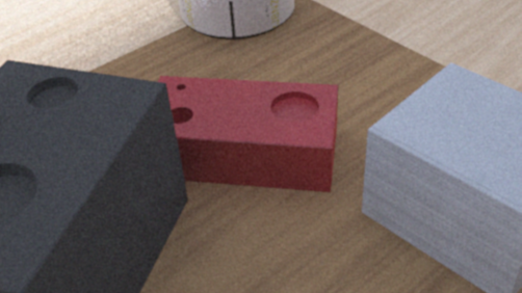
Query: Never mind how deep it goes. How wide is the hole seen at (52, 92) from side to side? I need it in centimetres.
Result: 1.9 centimeters
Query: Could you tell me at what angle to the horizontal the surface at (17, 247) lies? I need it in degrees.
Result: 0°
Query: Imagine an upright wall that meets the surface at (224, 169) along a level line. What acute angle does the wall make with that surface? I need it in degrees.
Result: 0°
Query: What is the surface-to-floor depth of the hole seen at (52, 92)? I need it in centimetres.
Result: 0.5 centimeters
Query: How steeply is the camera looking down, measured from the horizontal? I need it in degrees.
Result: 43°
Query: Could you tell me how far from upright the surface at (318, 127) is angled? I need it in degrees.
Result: 90°
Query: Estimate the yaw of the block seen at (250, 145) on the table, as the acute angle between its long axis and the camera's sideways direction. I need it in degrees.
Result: 9°
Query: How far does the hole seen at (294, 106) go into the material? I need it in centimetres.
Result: 0.4 centimeters
